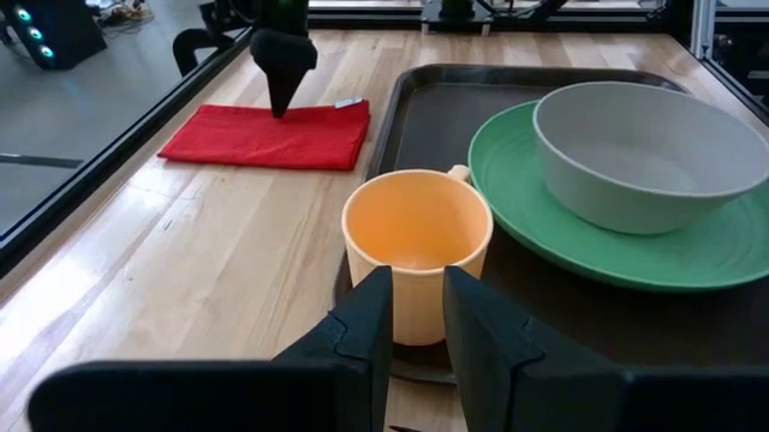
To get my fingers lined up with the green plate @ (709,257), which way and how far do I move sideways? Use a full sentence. The side offset from the fingertips to the green plate @ (709,257) works out to 9.2 in to the right.
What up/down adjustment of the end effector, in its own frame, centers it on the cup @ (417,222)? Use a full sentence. The up/down offset of the cup @ (417,222) from the tool axis, in the gripper's own frame, is 1.6 in down.
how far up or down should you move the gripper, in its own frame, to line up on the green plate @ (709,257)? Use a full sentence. The gripper's vertical error to the green plate @ (709,257), expressed in its own frame, is 2.8 in down.
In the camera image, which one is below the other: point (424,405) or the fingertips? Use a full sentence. In the camera image, point (424,405) is below the fingertips.
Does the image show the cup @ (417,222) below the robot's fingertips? No.
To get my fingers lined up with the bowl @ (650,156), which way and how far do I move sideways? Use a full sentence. The side offset from the fingertips to the bowl @ (650,156) works out to 9.6 in to the right.
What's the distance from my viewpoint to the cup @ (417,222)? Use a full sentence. The cup @ (417,222) appears at a camera distance of 10.8 in.
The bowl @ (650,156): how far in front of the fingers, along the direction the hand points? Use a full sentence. Along the gripper's pointing direction, the bowl @ (650,156) lies ahead of the fingertips by 10.8 in.
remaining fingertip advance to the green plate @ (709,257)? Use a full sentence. The approach-axis offset between the TCP and the green plate @ (709,257) is 6.7 in.
